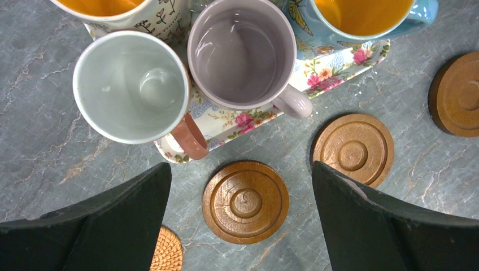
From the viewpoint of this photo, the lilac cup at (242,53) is 0.273 meters away.
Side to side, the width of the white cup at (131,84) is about 0.082 meters.
